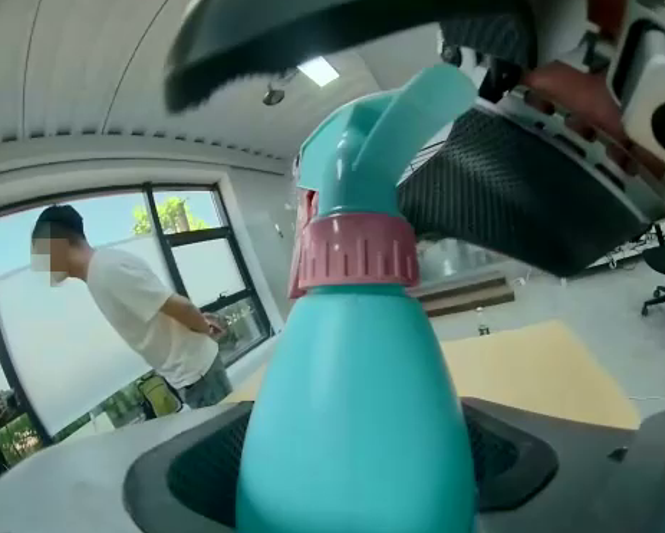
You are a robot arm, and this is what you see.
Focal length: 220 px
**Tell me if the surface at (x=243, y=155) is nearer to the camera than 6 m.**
Yep.

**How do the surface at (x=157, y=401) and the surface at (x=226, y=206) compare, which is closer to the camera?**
The surface at (x=157, y=401).

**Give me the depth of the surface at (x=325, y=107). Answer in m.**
2.54 m.

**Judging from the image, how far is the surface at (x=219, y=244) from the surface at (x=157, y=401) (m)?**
1.92 m.

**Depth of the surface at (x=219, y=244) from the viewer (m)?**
2.68 m.

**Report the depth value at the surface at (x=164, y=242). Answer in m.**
2.05 m.

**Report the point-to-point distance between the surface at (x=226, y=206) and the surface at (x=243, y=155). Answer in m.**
0.77 m.

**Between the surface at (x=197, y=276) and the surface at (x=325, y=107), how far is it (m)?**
2.59 m.

